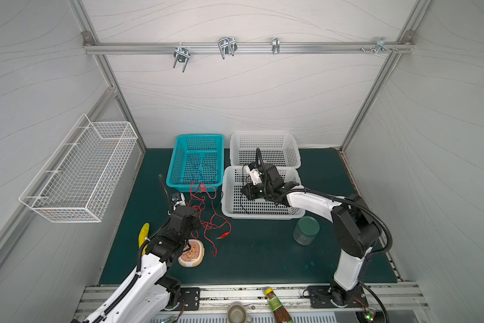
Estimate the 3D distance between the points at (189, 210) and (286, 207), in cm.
31.8
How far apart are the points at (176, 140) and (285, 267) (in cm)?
82.2
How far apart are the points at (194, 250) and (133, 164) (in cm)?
63.8
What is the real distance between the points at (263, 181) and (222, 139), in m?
0.477
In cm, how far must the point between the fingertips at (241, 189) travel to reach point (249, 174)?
10.3
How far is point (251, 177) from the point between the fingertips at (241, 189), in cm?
10.3
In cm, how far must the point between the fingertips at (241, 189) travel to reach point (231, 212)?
12.5
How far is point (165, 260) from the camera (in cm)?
53.7
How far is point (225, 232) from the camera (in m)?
0.879
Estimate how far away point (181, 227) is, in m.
0.603
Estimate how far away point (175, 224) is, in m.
0.602
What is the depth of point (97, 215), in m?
0.588
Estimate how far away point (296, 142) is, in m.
1.144
